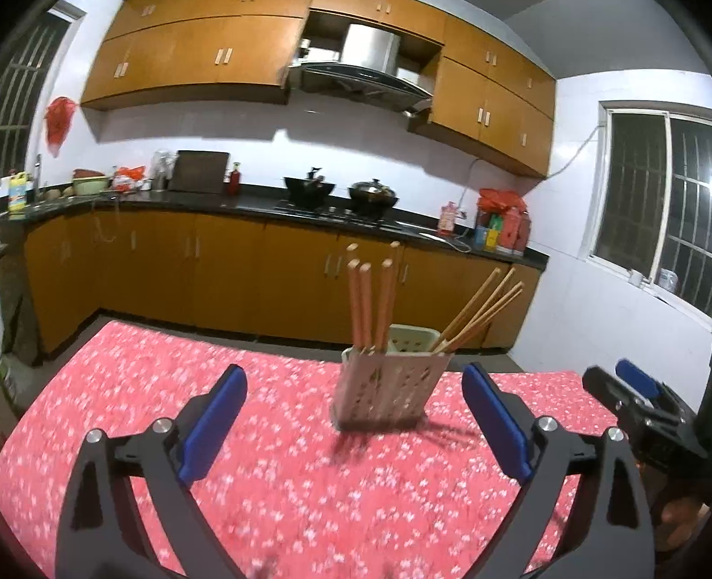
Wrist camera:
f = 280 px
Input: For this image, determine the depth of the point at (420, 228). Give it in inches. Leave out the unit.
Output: 72.4
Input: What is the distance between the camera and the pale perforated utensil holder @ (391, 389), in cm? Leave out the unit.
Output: 32.8
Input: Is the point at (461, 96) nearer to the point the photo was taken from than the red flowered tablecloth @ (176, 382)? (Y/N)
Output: N
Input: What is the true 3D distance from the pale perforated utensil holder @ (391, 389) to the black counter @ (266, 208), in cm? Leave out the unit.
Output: 127.1
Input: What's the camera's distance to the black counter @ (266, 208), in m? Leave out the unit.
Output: 1.355
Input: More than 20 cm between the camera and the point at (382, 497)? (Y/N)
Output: Y
